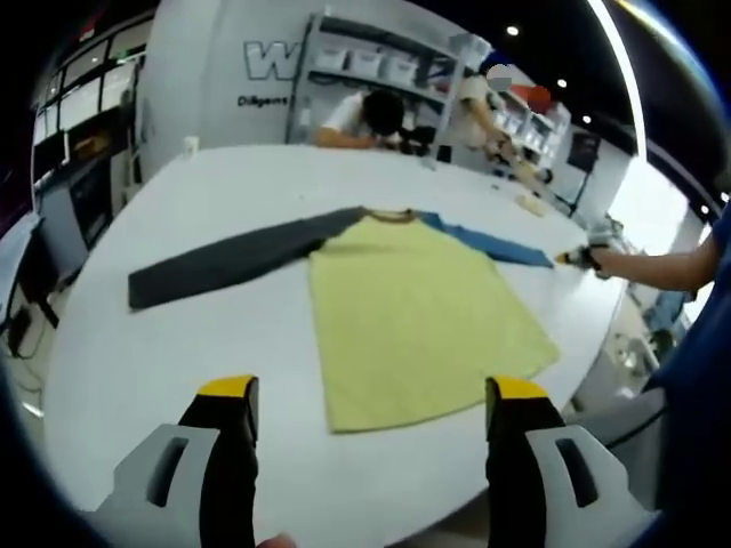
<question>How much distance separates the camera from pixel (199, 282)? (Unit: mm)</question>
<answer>278 mm</answer>
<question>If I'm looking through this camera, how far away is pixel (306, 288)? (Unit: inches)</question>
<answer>12.6 in</answer>
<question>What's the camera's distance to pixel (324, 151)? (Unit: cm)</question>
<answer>78.9 cm</answer>
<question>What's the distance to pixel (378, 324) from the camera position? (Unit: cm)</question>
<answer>29.9 cm</answer>
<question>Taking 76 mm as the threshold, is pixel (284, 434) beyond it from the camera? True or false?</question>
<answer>True</answer>
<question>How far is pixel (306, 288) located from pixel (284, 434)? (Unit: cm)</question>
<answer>19.2 cm</answer>
